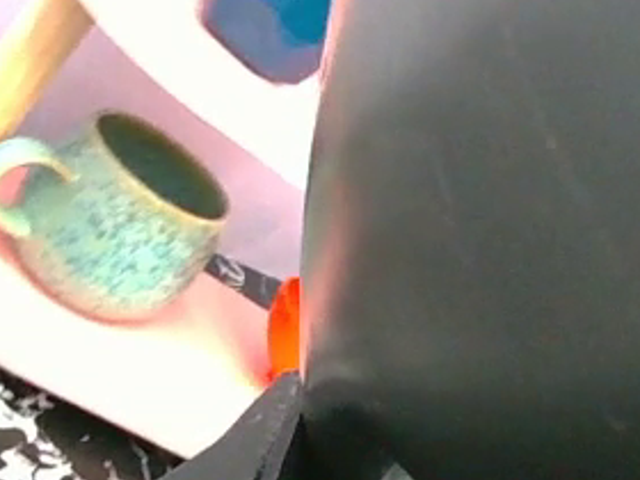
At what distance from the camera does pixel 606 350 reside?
5.9 cm

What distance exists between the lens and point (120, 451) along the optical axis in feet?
1.58

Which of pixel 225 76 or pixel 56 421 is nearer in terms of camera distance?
pixel 225 76

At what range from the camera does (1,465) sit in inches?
16.39

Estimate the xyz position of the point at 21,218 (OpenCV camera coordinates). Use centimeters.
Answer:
(-15.1, -1.1, 46.9)

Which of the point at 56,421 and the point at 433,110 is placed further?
the point at 56,421

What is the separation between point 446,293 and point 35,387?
43.9 cm

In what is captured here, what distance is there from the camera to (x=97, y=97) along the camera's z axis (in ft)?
2.06

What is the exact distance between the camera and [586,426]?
6.2 cm

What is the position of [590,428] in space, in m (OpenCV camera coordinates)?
(0.019, 0.014, 0.062)

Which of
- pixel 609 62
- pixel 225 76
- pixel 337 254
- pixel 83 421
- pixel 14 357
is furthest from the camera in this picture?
pixel 83 421

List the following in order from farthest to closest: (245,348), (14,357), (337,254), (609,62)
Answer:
(245,348) > (14,357) > (337,254) > (609,62)

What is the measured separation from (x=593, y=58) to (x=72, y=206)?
0.43m

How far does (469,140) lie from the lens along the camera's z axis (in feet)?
0.21

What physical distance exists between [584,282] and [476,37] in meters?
0.02

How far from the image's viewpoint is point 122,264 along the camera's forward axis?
1.537 feet

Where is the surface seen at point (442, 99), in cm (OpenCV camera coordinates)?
(0.9, -1.1, 6.7)

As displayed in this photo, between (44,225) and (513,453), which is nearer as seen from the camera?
(513,453)

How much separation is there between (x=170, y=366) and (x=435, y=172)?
461 mm

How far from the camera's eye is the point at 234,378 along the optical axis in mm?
549

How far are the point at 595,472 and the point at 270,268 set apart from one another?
0.72 m

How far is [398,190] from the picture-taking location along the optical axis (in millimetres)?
73

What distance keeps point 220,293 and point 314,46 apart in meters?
0.24
